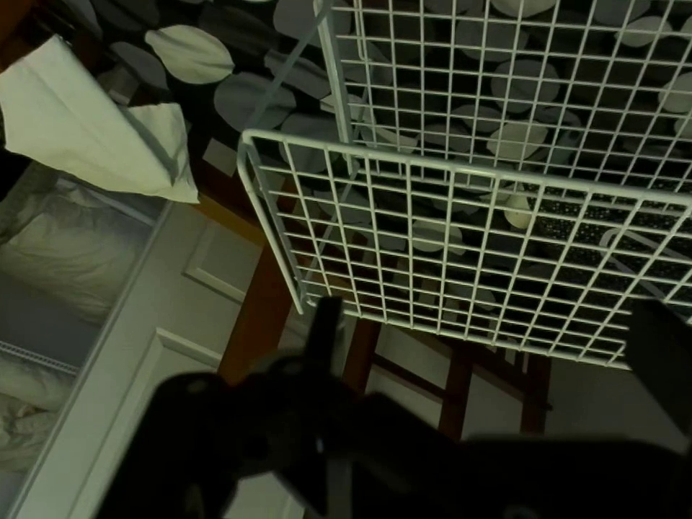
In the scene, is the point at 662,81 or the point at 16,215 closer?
the point at 662,81

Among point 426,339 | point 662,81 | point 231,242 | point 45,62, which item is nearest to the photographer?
point 662,81

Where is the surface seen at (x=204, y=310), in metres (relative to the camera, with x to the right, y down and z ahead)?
(-0.436, 0.158, 1.679)

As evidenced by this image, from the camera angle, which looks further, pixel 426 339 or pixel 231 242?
pixel 231 242

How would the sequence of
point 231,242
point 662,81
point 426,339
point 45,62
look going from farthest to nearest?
point 231,242
point 426,339
point 45,62
point 662,81

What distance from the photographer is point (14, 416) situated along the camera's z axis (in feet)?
5.300

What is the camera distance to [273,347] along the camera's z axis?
0.950 m

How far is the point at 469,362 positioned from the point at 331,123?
79.5 cm

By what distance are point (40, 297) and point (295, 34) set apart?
1.682m

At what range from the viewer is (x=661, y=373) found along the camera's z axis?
5.32 inches

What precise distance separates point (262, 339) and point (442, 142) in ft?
1.582

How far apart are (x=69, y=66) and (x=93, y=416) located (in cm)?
106.4

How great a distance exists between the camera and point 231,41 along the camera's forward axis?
27.40 inches

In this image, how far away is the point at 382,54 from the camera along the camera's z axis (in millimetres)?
574

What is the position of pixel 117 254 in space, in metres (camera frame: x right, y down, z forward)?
(-0.745, -0.015, 1.800)

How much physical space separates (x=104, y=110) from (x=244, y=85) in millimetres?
186

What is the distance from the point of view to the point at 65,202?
5.824 feet

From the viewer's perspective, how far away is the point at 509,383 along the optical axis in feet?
4.636

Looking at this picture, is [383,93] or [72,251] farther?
[72,251]

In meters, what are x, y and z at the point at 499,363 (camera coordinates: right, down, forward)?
(0.418, 0.283, 1.407)

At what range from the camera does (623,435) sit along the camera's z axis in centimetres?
130.9

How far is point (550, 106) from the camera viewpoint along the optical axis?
1.853ft

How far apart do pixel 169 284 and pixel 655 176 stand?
4.600 ft
